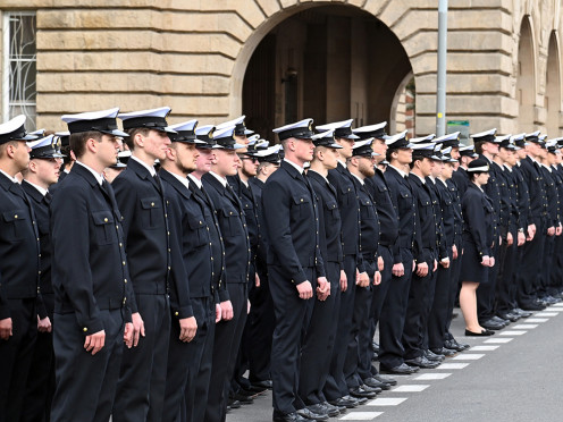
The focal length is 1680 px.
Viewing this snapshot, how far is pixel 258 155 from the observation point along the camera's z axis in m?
14.8

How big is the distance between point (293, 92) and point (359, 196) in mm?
26580

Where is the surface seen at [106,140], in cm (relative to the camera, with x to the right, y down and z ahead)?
(-95, -38, 911)

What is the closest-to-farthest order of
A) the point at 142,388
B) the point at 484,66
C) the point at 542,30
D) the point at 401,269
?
the point at 142,388
the point at 401,269
the point at 484,66
the point at 542,30

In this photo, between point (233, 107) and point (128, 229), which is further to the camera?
point (233, 107)

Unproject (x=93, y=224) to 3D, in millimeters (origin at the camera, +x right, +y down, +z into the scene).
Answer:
(-999, 69, 8935)

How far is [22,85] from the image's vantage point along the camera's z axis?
32.5 metres

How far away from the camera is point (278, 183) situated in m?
12.3

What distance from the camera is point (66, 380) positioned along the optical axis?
28.9ft

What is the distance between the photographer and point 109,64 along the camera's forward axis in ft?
103

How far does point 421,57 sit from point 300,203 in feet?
64.6

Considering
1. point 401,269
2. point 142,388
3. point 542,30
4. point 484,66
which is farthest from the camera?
point 542,30

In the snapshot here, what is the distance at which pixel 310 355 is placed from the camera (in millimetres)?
12757

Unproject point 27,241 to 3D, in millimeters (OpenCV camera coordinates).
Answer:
(-1537, 182, 10188)

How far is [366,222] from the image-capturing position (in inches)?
549

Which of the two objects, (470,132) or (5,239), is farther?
(470,132)

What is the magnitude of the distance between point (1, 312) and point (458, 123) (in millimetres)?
21159

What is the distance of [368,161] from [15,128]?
14.8 ft

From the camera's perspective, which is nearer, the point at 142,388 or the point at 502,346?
the point at 142,388

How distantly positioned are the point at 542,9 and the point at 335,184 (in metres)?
24.9

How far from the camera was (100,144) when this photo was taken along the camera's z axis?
9096mm

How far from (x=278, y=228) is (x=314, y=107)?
28.8 metres

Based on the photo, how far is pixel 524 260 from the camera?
21.7 m
